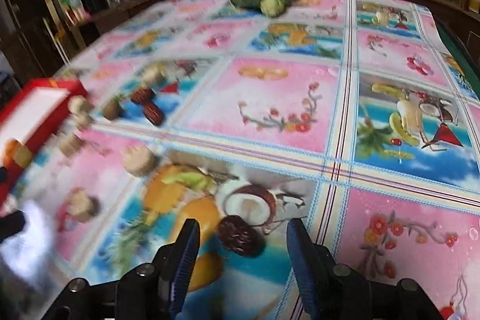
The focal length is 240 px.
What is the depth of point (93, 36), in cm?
162.8
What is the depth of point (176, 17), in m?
0.47
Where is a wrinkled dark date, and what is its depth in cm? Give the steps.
Position in the image: (240, 236)
Edges: (219, 223), (260, 253)
Size in pixels = √((260 - 219)² + (253 - 223)²) = 51 px
Physical size ≈ 2.9 cm
Distance from the camera = focal length · physical size / size in pixels = 240 · 2.9 / 51 = 13.6 cm
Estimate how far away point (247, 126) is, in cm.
19.0
